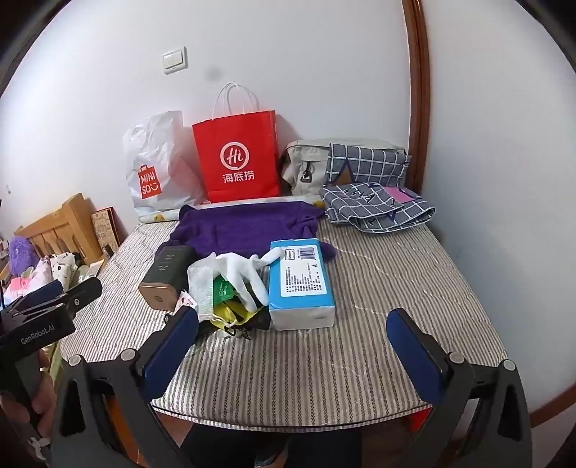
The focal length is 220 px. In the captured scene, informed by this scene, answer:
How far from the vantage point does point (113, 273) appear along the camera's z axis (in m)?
0.436

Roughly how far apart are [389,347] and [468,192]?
47.6cm

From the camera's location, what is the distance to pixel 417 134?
61.1 cm

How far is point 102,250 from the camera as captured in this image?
80.4cm

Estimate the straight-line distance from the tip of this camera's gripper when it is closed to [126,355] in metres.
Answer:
0.096

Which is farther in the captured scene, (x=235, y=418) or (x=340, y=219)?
(x=340, y=219)

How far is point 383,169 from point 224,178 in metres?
0.465

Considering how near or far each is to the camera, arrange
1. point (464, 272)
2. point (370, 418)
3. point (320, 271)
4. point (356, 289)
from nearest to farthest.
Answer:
1. point (370, 418)
2. point (320, 271)
3. point (356, 289)
4. point (464, 272)

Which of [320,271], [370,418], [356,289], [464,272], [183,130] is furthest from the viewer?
[183,130]

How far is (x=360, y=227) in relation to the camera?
0.477 m

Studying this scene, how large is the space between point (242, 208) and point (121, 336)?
434 millimetres

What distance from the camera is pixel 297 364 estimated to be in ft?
0.894

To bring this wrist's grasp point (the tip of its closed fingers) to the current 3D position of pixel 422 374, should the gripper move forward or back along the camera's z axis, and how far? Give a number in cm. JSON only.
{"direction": "back", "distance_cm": 6.2}

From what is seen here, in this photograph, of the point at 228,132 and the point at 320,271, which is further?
the point at 228,132

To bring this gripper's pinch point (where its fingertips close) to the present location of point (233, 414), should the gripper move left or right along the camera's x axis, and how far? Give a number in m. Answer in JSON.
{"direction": "left", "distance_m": 0.076}

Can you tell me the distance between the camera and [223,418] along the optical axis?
20.8cm

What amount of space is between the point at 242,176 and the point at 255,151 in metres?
0.085

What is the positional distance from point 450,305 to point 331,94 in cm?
66.2

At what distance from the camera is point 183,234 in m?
0.510

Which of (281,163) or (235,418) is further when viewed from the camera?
(281,163)

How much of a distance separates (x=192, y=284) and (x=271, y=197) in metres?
0.398

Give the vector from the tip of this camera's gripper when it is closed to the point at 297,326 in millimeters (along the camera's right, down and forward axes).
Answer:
(6, 81, 177)

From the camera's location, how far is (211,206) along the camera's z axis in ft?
1.966

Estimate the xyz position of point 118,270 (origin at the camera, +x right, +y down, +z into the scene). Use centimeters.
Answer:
(-45.4, 6.7, 44.7)

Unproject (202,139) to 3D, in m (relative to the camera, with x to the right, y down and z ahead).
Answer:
(-0.257, -0.300, 0.545)

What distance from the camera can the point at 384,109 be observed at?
0.600 m

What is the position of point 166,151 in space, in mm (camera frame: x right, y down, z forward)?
(-362, -270, 523)
